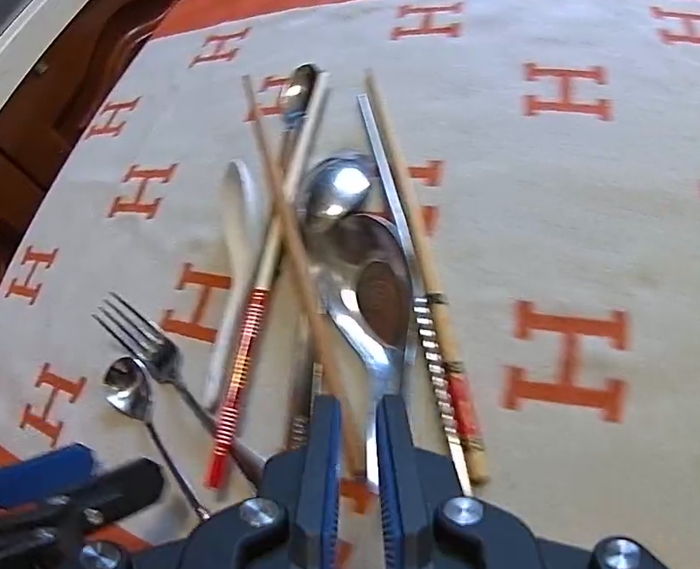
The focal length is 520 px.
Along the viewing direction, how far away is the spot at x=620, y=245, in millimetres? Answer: 195
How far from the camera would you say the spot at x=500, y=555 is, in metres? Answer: 0.064
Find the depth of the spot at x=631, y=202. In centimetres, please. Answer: 20.2
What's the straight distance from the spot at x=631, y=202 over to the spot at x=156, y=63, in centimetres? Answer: 39.0
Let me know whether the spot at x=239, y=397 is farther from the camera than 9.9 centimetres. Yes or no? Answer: Yes.
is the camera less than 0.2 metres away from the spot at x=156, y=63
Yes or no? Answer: No.
